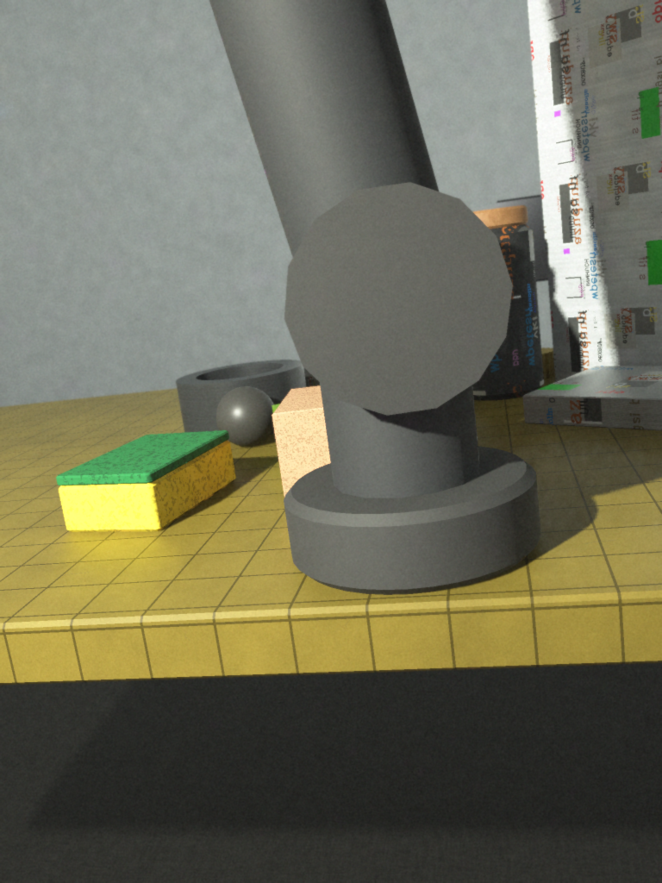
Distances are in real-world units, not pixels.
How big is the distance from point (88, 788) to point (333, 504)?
1.204m

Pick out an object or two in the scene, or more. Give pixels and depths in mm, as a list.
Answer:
- sponge (146, 482): 463 mm

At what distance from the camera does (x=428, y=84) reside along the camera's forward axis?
10.373 ft

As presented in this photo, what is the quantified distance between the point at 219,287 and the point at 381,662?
3.346 meters

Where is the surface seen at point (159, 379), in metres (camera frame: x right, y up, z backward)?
(-0.760, 0.274, -3.745)

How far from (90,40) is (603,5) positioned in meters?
3.325

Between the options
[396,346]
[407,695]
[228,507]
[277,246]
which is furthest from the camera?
[277,246]

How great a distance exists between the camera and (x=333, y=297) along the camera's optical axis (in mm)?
322

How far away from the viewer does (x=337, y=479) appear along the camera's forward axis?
1.240ft

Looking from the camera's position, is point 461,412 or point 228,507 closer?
point 461,412

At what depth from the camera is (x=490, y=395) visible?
695 millimetres

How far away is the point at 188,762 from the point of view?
139.7cm

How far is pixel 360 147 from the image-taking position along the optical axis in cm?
32.4

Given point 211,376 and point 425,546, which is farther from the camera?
point 211,376

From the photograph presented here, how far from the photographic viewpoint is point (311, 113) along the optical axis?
321 mm

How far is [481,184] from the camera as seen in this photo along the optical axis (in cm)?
320.4

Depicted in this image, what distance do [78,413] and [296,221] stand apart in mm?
646

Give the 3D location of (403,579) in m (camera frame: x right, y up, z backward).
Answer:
(0.029, -0.055, -0.338)
